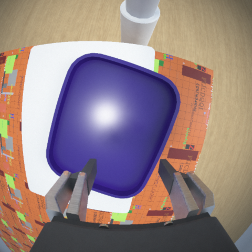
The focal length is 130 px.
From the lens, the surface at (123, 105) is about 248 mm away.
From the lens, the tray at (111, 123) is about 252 mm away.
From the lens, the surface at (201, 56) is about 1113 mm away.
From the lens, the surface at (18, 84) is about 233 mm away.
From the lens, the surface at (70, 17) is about 990 mm away.
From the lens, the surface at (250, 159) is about 1343 mm away.
